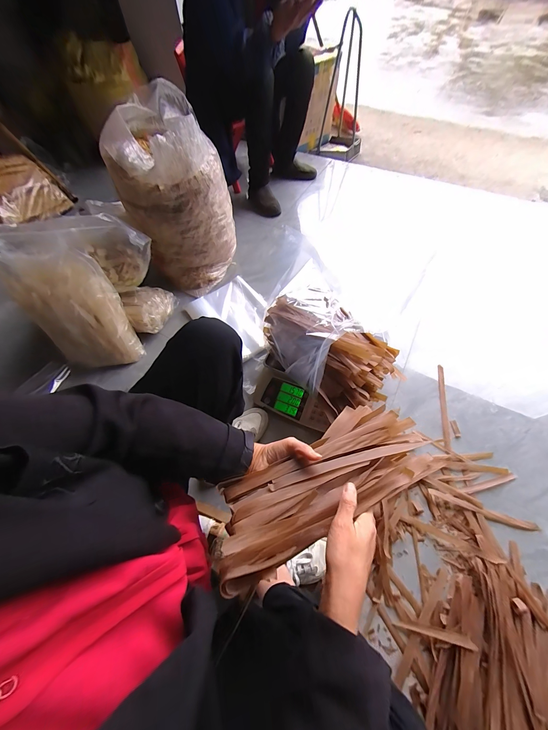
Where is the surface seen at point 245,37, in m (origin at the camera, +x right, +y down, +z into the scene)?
(-0.095, -1.087, 0.858)

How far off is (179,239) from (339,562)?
3.313ft

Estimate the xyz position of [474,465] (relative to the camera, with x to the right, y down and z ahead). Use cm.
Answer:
(55.5, 28.0, 71.8)

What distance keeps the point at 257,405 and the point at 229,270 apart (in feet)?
2.149

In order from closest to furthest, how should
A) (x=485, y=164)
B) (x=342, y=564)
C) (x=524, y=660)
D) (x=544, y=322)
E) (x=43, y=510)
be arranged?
(x=43, y=510) → (x=342, y=564) → (x=524, y=660) → (x=544, y=322) → (x=485, y=164)

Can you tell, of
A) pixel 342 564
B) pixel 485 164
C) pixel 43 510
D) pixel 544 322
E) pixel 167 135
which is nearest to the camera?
pixel 43 510

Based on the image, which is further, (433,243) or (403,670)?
(433,243)

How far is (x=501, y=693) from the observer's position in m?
0.481

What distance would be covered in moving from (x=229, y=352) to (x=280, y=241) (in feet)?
3.032

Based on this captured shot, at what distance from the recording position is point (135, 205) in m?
0.846

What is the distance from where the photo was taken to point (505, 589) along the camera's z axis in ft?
1.864

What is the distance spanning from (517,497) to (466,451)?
0.145 m

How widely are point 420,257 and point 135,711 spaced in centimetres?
204.4

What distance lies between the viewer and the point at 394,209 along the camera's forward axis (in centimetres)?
162.6

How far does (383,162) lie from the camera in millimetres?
1573

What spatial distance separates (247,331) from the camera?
1003mm

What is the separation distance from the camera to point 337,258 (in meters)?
2.125

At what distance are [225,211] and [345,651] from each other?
1113 millimetres

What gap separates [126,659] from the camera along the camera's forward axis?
7.66 inches

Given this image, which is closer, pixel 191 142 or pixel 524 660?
pixel 524 660

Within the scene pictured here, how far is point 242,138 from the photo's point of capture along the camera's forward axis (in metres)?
1.452

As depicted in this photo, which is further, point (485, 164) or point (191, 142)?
point (485, 164)

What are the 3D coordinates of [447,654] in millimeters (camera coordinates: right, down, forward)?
(349, 583, 522)
